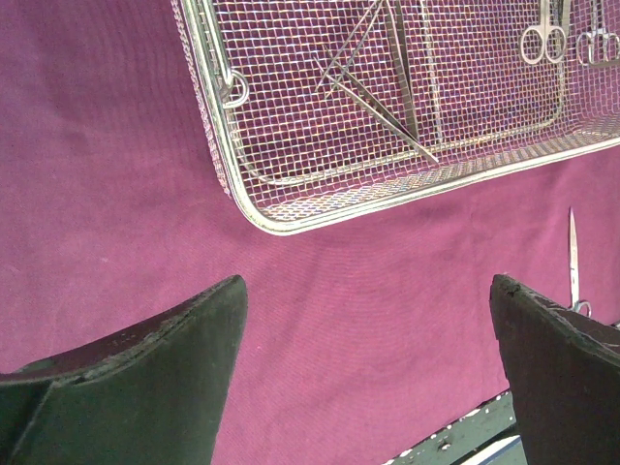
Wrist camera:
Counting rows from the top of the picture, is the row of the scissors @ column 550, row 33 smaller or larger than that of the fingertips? Smaller.
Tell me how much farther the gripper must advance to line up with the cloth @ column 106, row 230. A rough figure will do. 6 cm.
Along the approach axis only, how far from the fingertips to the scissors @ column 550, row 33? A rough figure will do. 30 cm.
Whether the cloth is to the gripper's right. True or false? False.
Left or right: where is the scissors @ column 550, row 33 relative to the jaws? Right.
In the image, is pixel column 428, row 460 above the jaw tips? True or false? False.
